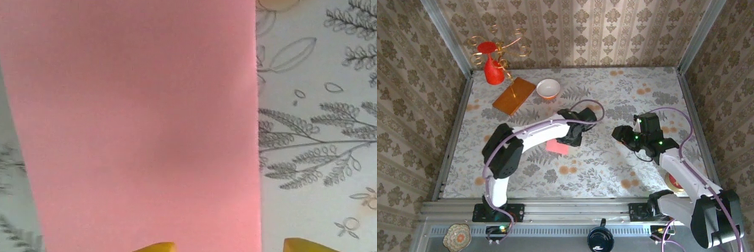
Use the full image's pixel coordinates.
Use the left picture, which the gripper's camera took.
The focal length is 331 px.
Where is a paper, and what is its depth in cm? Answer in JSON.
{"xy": [129, 101], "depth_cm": 13.8}
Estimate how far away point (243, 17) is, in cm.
12.7
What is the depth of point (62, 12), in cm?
13.4
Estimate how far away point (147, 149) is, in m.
0.142
